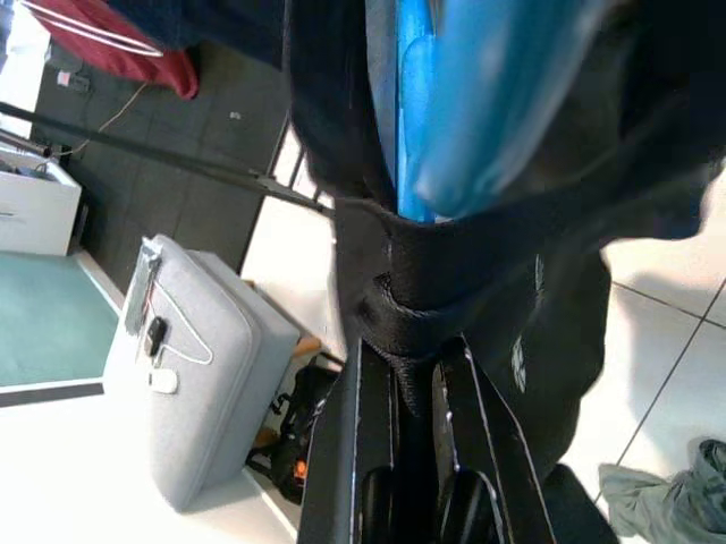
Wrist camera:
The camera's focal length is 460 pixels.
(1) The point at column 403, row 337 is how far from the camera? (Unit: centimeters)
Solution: 7.8
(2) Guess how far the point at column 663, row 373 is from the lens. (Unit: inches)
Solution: 30.7
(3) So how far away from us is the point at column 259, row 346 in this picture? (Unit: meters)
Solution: 1.018
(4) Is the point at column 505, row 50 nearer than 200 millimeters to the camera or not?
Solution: Yes.
